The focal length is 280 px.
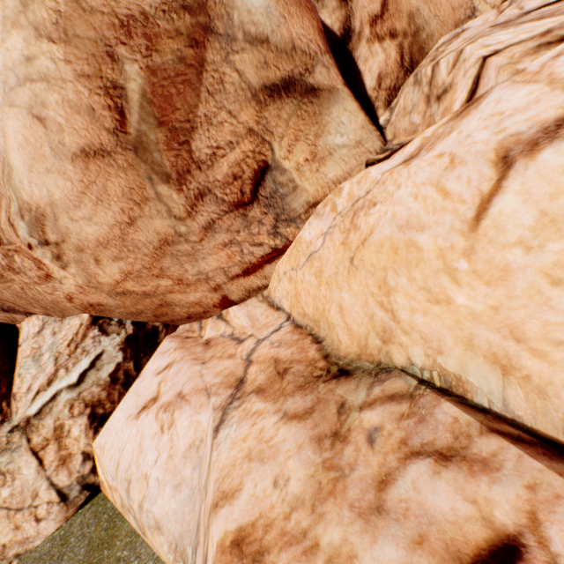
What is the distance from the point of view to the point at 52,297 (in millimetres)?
6621

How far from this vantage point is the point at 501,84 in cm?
349

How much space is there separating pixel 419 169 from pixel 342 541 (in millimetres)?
3958

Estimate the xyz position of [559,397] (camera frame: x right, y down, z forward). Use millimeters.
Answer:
(2227, 931, 2266)

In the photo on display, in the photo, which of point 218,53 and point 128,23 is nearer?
point 128,23

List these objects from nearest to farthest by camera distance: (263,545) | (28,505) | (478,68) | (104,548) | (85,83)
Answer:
(263,545)
(478,68)
(85,83)
(104,548)
(28,505)

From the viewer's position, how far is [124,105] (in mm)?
4762

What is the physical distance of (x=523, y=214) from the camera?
102 inches

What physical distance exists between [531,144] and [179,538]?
637cm

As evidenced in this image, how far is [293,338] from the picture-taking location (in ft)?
17.5

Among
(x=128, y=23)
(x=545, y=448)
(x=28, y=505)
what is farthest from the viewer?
(x=28, y=505)

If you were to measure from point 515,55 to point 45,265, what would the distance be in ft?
28.7

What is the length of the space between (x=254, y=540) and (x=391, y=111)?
9.30 metres

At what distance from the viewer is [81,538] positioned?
5984 millimetres

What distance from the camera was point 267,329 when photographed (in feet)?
20.5

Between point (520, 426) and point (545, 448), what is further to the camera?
point (520, 426)

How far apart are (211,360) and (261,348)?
1.36 meters

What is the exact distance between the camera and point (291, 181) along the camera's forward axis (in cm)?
606

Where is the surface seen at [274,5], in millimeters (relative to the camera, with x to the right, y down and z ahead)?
(-148, -5472, 5586)

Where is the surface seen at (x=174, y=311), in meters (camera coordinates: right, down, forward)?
(-2.83, 0.77, 7.39)

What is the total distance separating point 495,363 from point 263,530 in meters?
2.57

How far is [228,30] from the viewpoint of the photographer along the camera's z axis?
5574 mm
